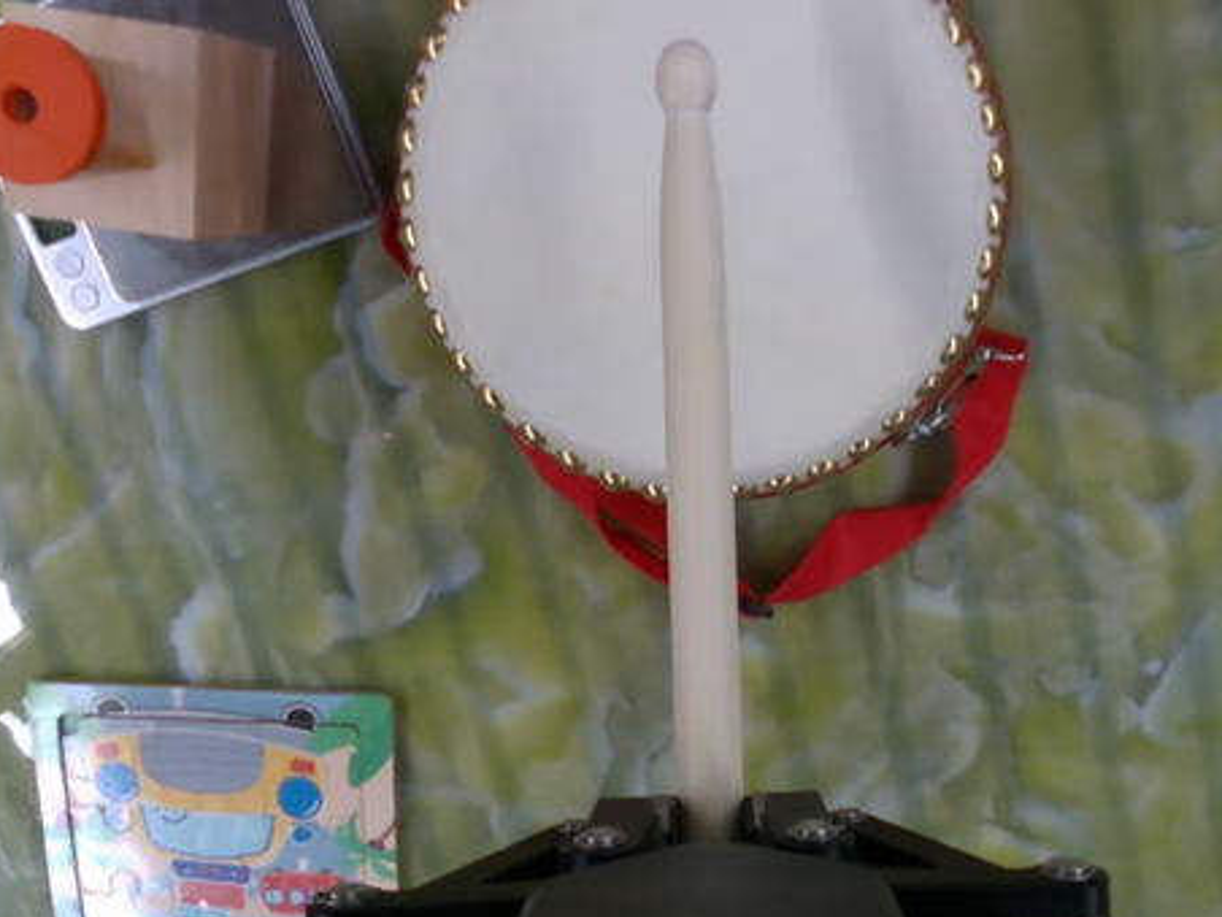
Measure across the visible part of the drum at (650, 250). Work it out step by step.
Real size ≈ 16.7 cm
Edge pixels: (401, 250), (1004, 250)
Apparent size = 1004 - 401 = 603 px
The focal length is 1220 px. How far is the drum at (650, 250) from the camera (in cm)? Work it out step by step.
Distance = focal length * real size / apparent size = 1220 * 16.7 / 603 = 33.8 cm
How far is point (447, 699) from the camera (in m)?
0.494
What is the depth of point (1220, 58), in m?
0.420
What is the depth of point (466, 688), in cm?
49.2
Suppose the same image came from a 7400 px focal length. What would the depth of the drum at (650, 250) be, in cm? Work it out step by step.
Distance = focal length * real size / apparent size = 7400 * 16.7 / 603 = 204.9 cm
